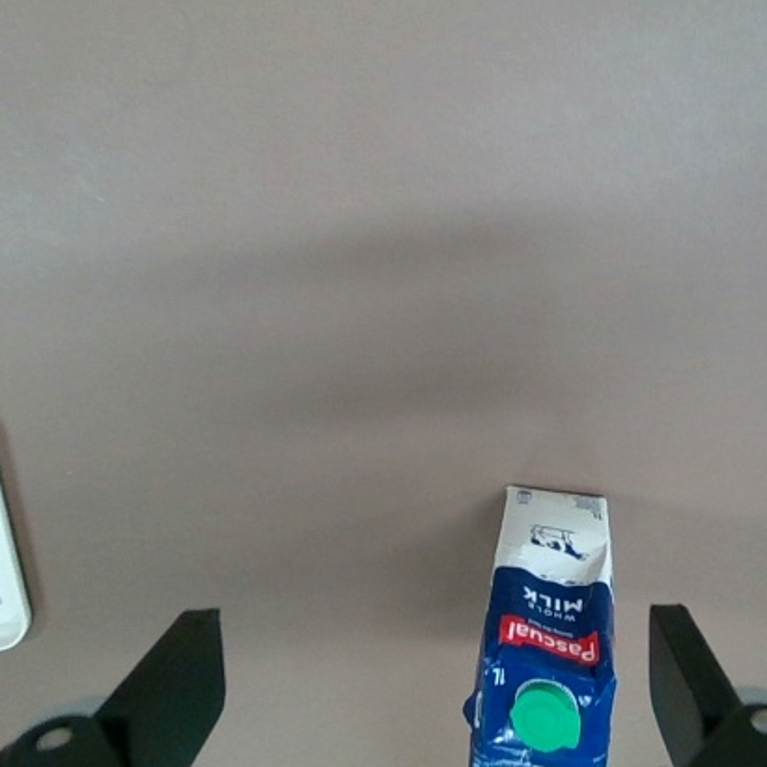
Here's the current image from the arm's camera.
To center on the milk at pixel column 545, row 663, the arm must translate right.
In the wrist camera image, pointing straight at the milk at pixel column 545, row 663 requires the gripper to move down.
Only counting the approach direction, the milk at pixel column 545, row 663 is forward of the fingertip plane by 0.196 metres.
